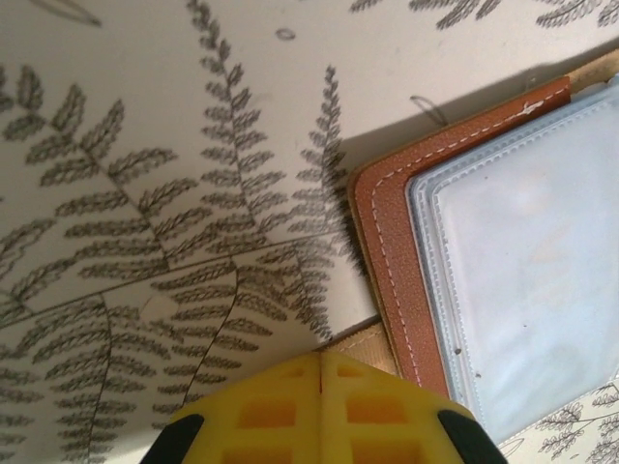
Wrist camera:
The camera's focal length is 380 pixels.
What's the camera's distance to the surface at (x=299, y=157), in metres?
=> 0.074
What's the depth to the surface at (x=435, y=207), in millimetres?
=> 83
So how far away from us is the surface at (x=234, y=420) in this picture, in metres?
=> 0.065
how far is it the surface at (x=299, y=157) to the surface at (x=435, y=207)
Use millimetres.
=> 33
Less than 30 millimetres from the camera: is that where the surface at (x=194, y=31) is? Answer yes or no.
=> No
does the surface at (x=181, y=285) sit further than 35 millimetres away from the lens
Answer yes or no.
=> Yes
